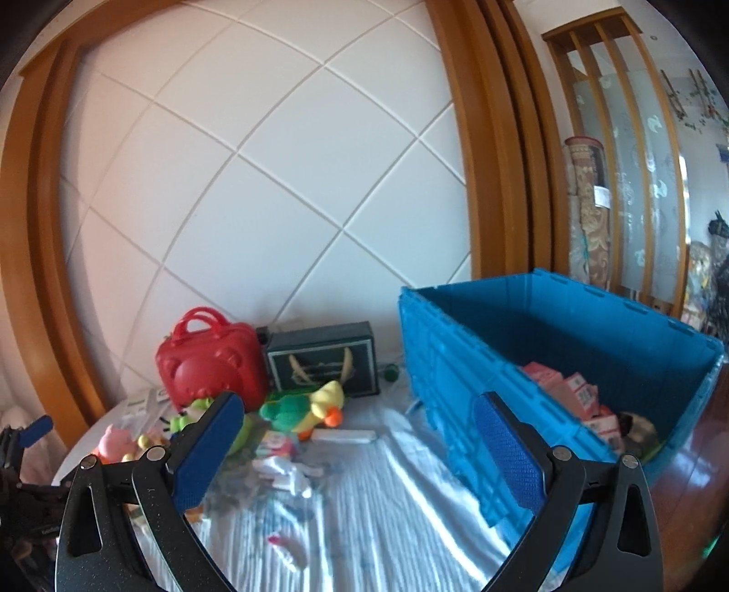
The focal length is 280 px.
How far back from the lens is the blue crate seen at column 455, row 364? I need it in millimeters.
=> 351 mm.
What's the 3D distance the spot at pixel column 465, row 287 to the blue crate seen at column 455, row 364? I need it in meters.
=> 0.329 m.
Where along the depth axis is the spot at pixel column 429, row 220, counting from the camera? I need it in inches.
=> 35.6 in.
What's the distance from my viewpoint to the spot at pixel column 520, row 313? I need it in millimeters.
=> 668 mm.
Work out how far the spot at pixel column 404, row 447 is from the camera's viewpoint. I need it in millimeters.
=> 539 mm.
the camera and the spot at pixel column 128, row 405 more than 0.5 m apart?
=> Yes.
